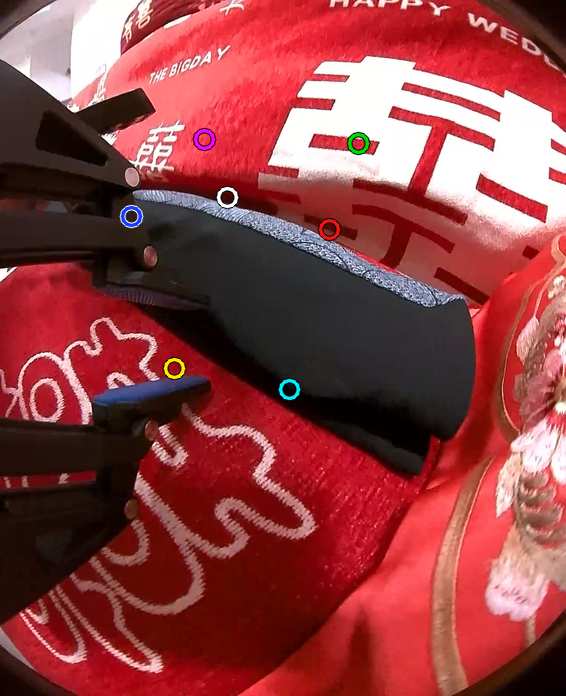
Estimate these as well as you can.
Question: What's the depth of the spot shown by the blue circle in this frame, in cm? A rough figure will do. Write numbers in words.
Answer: Seven centimetres.

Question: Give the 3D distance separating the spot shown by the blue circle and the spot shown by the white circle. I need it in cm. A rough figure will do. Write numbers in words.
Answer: Thirty-two centimetres.

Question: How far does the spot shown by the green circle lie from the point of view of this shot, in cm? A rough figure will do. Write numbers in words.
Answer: Twenty-one centimetres.

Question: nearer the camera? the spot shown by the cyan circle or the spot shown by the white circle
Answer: The spot shown by the cyan circle.

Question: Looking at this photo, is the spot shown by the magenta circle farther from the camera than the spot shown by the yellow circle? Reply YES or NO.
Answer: YES.

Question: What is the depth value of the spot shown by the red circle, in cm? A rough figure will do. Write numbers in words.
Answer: Twenty-nine centimetres.

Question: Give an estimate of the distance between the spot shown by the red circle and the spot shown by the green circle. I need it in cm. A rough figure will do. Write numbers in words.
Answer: Eleven centimetres.

